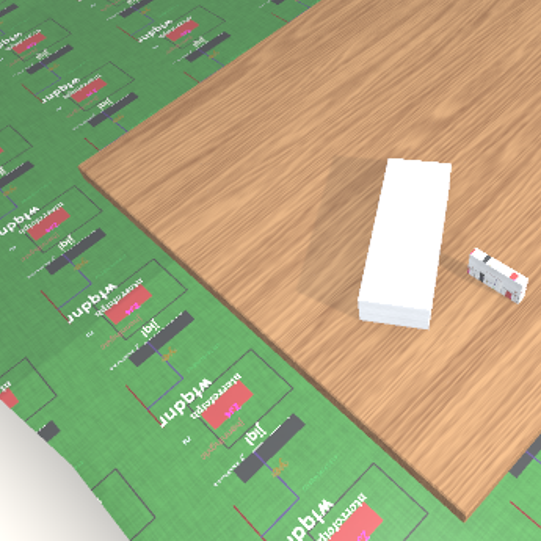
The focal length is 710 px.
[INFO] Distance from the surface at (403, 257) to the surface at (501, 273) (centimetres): 11
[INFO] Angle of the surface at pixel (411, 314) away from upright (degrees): 2
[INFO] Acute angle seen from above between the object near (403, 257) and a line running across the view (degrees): 75
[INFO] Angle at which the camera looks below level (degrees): 54
